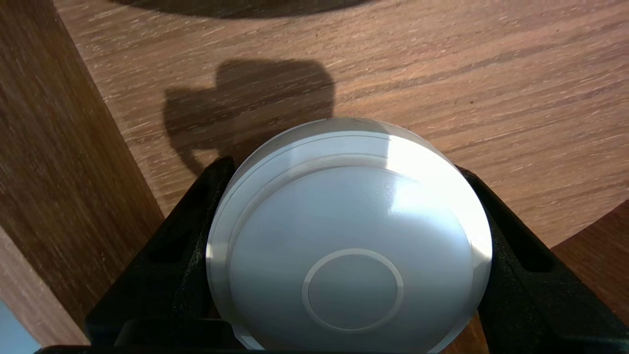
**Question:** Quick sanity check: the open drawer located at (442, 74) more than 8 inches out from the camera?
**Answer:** No

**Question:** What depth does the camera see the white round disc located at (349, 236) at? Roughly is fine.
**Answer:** 3 inches

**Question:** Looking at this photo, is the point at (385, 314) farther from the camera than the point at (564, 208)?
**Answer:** No

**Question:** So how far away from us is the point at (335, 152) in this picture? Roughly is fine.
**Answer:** 3 inches

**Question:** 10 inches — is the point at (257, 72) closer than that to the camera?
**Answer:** Yes

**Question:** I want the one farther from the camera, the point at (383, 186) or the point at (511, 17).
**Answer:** The point at (511, 17)

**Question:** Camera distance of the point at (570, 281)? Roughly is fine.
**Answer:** 3 inches

